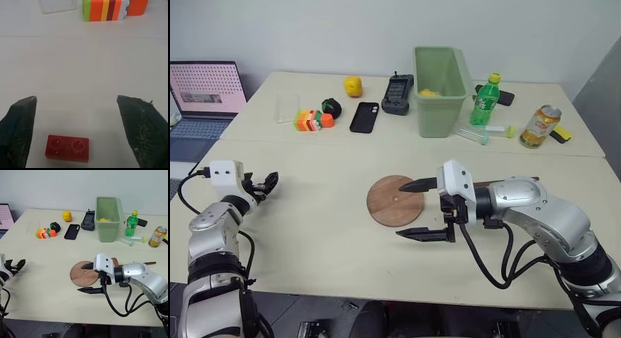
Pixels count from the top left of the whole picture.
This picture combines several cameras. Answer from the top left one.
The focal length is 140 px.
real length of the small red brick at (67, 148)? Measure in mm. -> ~33 mm
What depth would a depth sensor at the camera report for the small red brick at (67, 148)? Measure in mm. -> ~111 mm
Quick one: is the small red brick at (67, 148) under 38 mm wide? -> yes
